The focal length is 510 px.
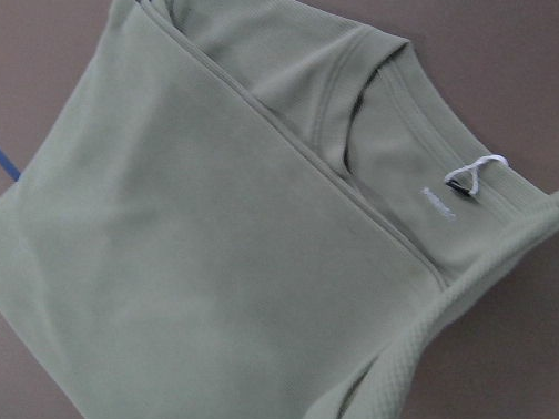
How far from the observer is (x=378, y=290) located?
32.7 centimetres

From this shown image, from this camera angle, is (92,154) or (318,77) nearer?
(318,77)

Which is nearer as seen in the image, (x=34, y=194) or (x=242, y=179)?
(x=242, y=179)

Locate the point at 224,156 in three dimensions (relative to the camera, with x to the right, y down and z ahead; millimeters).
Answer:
(-38, -37, 360)

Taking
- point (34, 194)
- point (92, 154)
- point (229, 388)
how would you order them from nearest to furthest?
1. point (229, 388)
2. point (92, 154)
3. point (34, 194)

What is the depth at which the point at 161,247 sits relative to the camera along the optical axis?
15.33 inches

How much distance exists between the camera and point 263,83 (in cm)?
34.5

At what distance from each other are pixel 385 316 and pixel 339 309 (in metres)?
0.030

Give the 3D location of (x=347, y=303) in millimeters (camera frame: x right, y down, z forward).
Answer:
(45, 61, 336)

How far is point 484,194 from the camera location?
0.977 feet

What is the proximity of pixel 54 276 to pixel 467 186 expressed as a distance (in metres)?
0.334

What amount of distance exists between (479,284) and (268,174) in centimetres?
15.4

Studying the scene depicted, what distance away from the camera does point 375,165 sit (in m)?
0.322

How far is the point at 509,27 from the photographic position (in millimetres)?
288

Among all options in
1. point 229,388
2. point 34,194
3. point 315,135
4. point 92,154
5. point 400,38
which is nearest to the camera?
point 400,38

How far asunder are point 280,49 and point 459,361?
0.760 feet

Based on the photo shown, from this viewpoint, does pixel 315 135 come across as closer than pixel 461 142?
No

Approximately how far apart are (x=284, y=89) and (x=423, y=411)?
23.0 cm

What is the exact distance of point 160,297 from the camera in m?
0.393

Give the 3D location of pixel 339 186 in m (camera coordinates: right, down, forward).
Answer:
(0.039, -0.015, 0.329)

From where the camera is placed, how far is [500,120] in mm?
295

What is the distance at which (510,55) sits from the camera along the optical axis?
0.949 feet

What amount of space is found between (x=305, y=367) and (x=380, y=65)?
0.671ft
